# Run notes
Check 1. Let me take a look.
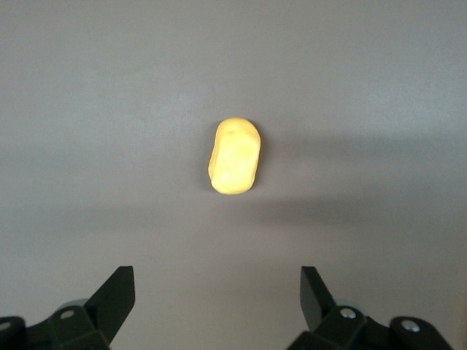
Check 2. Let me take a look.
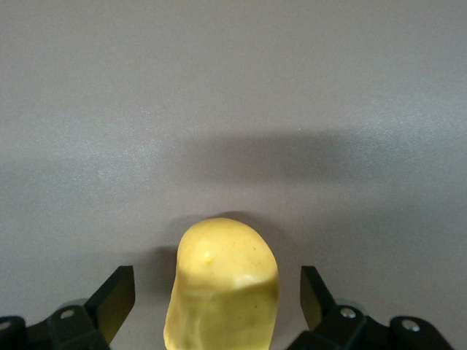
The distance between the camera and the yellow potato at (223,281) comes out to 5.2 inches.
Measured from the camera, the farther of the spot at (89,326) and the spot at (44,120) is the spot at (44,120).
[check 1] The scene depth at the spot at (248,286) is 15.3 inches.
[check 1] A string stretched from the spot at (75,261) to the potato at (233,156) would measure 10.9 inches.
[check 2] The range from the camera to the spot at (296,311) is 6.8 inches.
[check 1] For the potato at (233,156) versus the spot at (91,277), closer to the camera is the potato at (233,156).
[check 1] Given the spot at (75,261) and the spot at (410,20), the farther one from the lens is the spot at (75,261).
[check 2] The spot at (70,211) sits 6.6 inches from the camera.
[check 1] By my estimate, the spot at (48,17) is 13.7 inches from the camera.
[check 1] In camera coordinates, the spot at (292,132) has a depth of 14.0 inches.
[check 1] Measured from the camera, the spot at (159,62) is 13.9 inches away.
